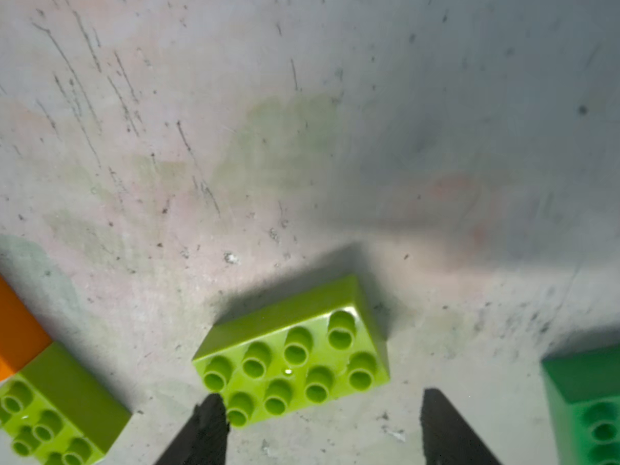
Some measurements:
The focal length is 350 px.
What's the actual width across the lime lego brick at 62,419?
48 millimetres
